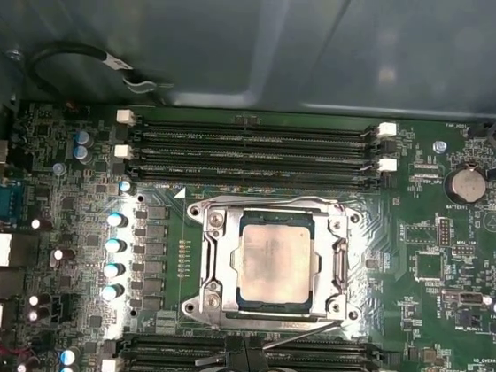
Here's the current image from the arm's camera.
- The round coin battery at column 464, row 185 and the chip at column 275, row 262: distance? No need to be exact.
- I'd say 12 cm.
